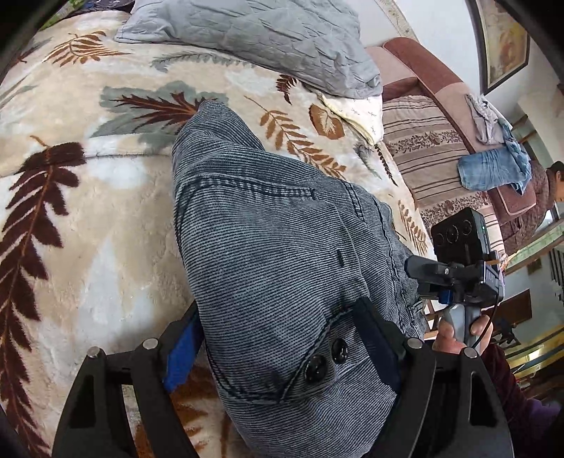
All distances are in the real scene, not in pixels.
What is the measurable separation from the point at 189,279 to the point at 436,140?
85.6 centimetres

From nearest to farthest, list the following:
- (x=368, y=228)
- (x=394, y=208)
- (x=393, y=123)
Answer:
(x=368, y=228), (x=394, y=208), (x=393, y=123)

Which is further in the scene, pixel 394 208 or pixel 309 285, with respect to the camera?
pixel 394 208

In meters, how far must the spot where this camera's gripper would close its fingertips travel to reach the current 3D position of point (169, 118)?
0.179

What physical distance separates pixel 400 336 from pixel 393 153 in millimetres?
733

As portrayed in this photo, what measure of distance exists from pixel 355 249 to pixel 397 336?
73 mm

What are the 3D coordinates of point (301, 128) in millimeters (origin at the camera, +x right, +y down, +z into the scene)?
(31, -178, 305)

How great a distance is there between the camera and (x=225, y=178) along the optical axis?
3.80 inches

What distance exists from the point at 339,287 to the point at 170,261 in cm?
9.7

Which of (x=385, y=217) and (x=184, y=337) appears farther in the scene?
(x=385, y=217)

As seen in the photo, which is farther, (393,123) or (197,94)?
(393,123)

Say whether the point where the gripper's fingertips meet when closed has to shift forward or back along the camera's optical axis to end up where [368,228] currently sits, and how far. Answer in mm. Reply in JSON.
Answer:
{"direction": "forward", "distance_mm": 35}

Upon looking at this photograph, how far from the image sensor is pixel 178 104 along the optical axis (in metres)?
0.167

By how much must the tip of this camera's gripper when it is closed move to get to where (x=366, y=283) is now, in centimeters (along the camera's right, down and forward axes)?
(5.5, -0.8, 0.1)

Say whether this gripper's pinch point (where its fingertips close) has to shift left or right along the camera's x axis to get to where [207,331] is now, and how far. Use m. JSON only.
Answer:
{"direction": "left", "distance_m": 0.031}

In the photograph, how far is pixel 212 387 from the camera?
93 mm

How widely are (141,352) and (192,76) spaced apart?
11.64 inches

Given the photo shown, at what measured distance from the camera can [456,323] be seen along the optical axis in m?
0.169

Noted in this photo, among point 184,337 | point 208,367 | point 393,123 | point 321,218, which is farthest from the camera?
point 393,123

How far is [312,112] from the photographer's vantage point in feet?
1.204

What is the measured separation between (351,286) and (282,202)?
63 mm

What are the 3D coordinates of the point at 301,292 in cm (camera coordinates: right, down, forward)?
(0.9, 2.3, 9.6)

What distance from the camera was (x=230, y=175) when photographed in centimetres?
9.8

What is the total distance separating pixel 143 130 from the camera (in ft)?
0.424

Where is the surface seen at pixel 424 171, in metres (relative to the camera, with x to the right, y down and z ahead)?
(0.475, -0.234, 0.575)

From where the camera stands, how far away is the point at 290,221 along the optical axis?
4.46 inches

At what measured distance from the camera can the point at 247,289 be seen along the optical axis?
3.30 inches
